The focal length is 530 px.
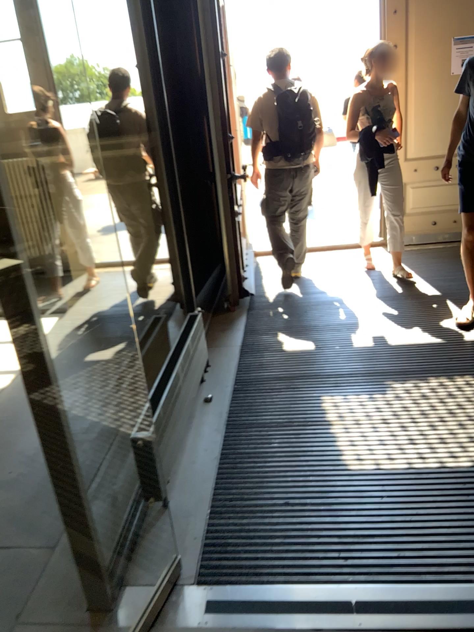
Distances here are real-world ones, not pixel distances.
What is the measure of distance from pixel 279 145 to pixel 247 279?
1032mm

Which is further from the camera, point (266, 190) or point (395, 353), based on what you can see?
point (266, 190)

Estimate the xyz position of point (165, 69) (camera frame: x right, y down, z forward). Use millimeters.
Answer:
(-544, -1853, 4082)

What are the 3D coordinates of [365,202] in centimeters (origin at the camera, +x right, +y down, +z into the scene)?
(104, -86, 425)

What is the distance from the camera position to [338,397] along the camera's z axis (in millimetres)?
2691

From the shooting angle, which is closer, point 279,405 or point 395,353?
point 279,405

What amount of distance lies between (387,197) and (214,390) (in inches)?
88.8

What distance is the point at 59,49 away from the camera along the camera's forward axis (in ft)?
11.7

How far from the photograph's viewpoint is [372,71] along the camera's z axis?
12.4ft

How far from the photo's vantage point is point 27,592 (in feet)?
5.76

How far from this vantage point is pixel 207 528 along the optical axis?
1.94 meters

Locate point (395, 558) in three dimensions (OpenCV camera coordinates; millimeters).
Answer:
(523, 818, 1737)

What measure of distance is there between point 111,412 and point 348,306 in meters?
1.84

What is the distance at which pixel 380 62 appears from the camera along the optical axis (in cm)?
376

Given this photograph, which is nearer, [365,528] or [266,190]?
[365,528]

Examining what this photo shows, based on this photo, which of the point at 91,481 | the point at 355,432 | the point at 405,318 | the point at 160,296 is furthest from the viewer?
the point at 160,296

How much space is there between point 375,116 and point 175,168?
1.72 meters

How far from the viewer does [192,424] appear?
2592 millimetres

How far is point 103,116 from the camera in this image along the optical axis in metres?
3.60

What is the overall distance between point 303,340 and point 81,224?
6.11ft

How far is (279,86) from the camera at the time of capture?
393 cm

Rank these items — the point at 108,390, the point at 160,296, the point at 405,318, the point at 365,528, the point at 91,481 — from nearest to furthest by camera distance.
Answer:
the point at 365,528, the point at 91,481, the point at 108,390, the point at 405,318, the point at 160,296

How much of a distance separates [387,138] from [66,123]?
238cm
